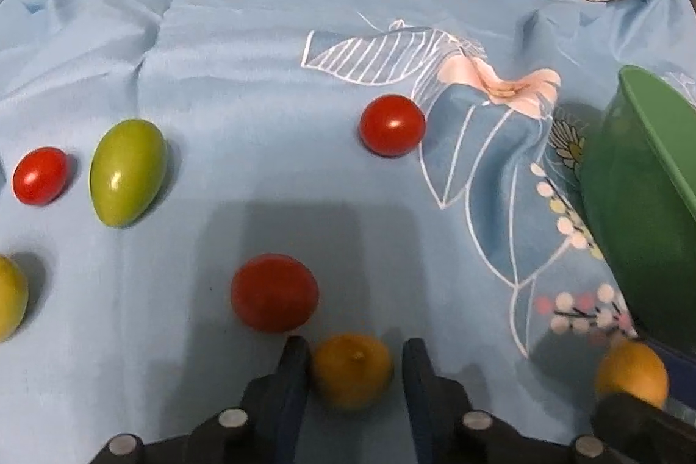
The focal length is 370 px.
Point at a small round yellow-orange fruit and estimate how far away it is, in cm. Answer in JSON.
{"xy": [352, 371], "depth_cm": 10.7}
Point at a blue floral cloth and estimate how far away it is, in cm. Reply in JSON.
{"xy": [252, 58], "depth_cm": 16.1}
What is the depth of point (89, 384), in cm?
10.0
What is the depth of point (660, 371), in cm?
8.3
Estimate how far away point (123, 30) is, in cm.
15.6
